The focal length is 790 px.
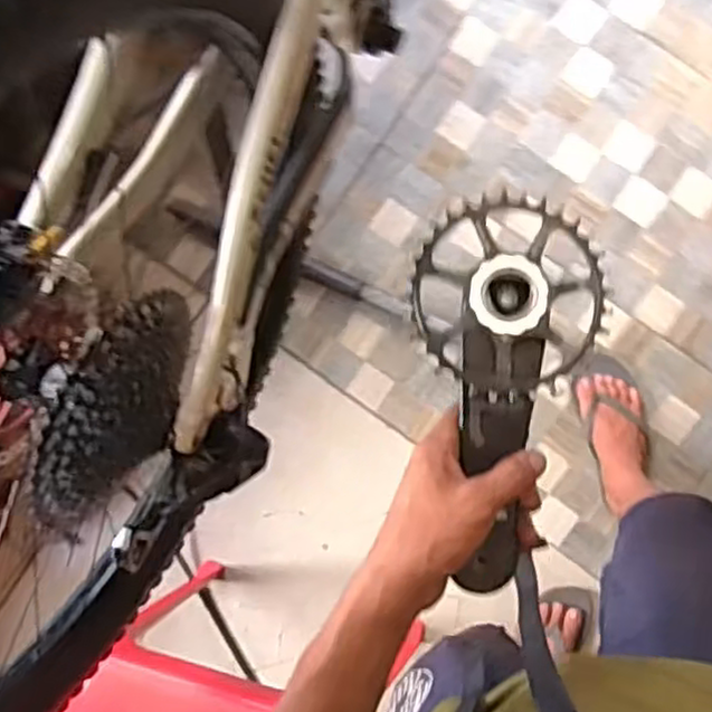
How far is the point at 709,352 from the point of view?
126.3 cm

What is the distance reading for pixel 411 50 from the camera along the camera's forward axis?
4.536 feet

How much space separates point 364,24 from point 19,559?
123.6 cm

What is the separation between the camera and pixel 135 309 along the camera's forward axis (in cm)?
61.0

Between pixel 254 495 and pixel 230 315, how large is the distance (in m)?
0.92

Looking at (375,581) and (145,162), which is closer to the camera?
(375,581)

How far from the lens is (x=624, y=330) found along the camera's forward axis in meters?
1.28

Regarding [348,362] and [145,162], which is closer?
[145,162]

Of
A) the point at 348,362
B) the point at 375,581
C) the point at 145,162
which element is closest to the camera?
the point at 375,581

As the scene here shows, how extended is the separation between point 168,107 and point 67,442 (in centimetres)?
30.1

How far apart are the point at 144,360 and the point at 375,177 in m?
0.89

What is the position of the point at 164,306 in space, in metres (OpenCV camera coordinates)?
(-0.138, -0.037, 0.649)

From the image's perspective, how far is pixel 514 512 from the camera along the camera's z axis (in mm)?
500

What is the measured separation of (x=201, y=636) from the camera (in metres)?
1.44

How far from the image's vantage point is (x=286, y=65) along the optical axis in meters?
0.57

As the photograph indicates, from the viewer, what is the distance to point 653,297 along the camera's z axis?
50.31 inches

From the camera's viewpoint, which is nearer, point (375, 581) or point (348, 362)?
point (375, 581)

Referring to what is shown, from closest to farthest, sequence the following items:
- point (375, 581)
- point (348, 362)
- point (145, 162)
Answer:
point (375, 581) < point (145, 162) < point (348, 362)

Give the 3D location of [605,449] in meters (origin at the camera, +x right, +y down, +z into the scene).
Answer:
(0.407, 0.152, 1.227)

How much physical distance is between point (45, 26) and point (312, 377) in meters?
1.08

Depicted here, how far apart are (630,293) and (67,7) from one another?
107.6cm

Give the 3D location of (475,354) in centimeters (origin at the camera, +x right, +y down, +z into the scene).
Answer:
(8.0, 0.0, 50.6)

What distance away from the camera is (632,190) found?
1.29 metres
